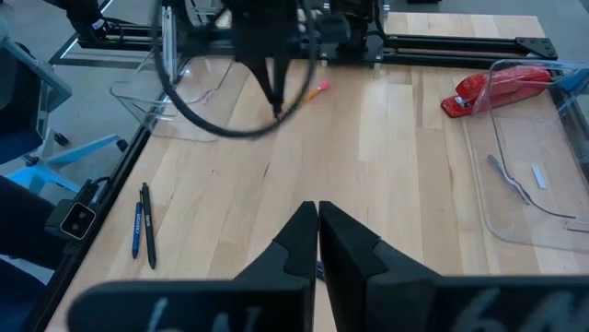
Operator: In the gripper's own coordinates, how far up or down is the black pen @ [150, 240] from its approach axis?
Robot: Down: 19.6 cm
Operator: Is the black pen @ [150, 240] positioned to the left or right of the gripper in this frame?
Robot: Left
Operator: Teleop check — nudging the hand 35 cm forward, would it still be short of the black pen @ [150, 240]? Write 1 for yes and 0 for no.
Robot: 0
